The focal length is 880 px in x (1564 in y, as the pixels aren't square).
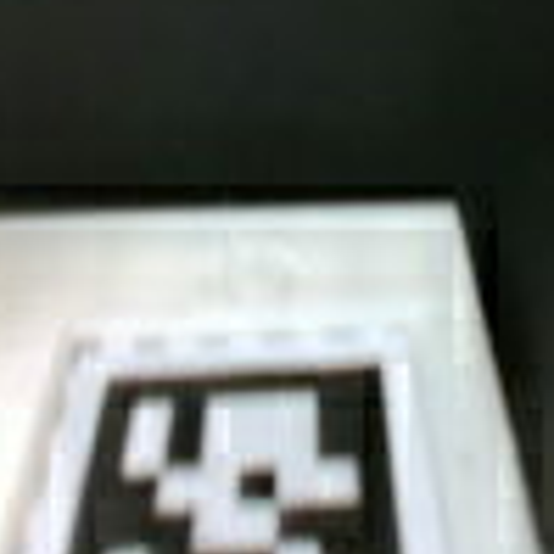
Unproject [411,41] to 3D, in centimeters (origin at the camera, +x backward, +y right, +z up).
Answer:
(-8.0, 1.2, 1.2)

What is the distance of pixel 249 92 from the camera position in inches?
3.22

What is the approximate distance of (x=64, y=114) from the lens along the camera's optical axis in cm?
8.3

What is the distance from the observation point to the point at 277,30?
80 millimetres

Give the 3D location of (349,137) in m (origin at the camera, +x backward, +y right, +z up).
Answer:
(-0.082, 0.007, 0.007)

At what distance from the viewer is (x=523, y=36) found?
0.079 m

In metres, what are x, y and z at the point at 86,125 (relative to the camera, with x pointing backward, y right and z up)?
(-0.083, -0.018, 0.008)

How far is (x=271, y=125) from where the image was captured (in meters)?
0.082

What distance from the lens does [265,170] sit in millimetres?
83

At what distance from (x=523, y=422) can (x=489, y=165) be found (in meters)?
0.016

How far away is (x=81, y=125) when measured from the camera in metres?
0.083

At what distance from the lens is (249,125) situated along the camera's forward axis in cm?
8.2

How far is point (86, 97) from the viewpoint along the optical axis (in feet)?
0.272
